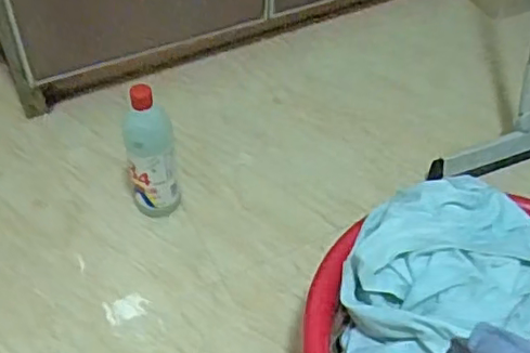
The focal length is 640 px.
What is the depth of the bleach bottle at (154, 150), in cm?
80.8
